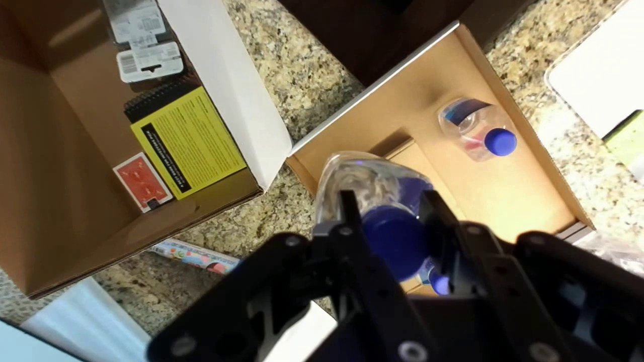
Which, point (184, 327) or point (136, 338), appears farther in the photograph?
point (136, 338)

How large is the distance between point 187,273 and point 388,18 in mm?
1099

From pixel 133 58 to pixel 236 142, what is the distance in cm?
33.1

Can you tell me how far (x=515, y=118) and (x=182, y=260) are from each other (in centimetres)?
60.6

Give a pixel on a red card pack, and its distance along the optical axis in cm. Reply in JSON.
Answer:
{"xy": [143, 181], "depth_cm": 62.7}

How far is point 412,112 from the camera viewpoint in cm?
58.7

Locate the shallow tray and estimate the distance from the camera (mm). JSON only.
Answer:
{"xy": [528, 136], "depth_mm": 574}

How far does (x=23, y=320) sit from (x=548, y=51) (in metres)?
0.930

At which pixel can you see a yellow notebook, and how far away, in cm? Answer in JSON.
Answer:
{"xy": [189, 144], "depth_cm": 57.8}

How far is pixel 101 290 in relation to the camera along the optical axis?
58.5 centimetres

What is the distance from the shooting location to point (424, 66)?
564 mm

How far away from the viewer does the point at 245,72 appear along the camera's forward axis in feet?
1.662

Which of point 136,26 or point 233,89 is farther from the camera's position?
point 136,26

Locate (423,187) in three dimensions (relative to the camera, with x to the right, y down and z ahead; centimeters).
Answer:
(5.1, 0.3, 18.9)

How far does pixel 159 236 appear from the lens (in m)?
0.395

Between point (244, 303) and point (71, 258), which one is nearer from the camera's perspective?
point (244, 303)

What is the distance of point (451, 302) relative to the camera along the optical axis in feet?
0.314

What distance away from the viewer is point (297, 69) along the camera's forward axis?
1.901 ft

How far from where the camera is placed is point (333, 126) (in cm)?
60.1

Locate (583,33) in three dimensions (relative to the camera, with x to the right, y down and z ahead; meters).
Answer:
(0.379, -0.218, 0.540)
